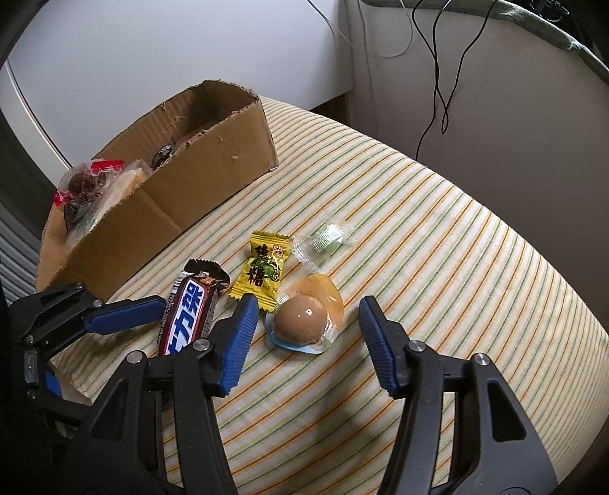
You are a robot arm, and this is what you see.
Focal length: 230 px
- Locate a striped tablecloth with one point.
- [437, 235]
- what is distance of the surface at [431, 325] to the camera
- 110 mm
